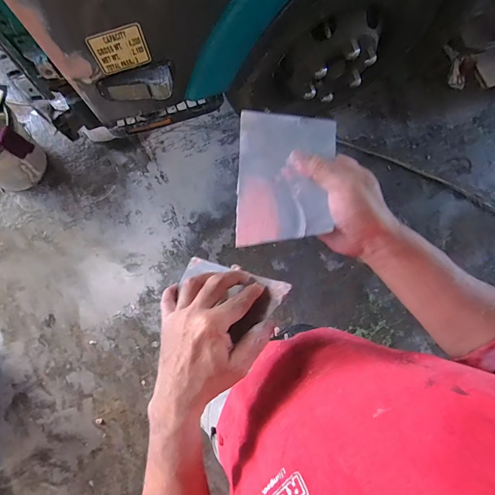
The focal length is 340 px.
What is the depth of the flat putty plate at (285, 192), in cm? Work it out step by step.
Edge pixels: (285, 114), (285, 240)
Real span: about 13.3 cm
Span in pixels = 240 - 114 = 126 px
Distance = focal length * real span / span in pixels = 340 * 13.3 / 126 = 35.9 cm
